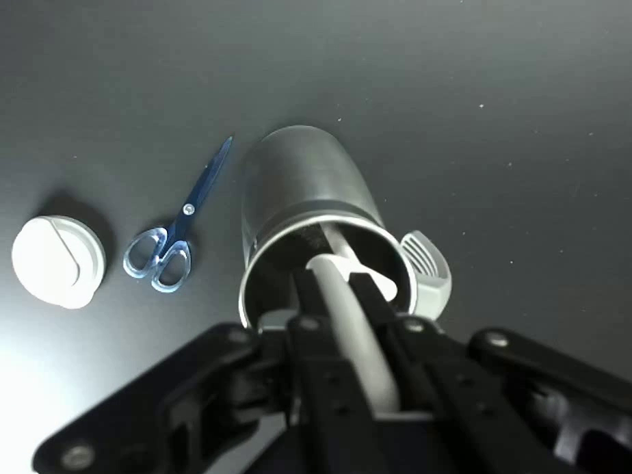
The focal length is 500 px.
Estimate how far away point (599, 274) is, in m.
0.483
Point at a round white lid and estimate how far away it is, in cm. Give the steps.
Pixel: (59, 260)
Edge pixels: (15, 238), (100, 280)
Size in the image = √((100 - 15)² + (280 - 238)²) = 95 px
Physical size ≈ 8.7 cm
Distance from the camera = focal length × physical size / size in the image = 500 × 8.7 / 95 = 45.8 cm
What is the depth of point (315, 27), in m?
0.416
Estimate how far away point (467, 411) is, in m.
0.089
